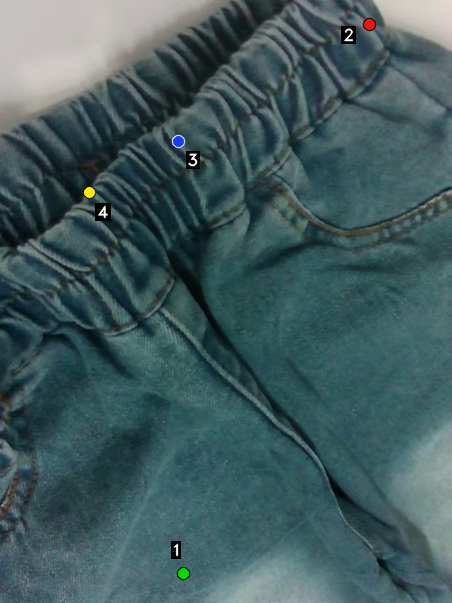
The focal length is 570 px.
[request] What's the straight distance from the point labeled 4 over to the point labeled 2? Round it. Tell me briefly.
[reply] About 11cm apart.
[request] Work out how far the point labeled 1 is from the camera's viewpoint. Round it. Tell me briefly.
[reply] Estimated at 30cm.
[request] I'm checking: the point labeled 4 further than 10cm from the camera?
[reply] Yes
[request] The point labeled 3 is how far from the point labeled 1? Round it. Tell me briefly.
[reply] Roughly 22cm in a straight line.
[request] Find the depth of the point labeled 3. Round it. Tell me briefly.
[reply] About 18cm from the camera.
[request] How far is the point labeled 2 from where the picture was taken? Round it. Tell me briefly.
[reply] Around 20cm.
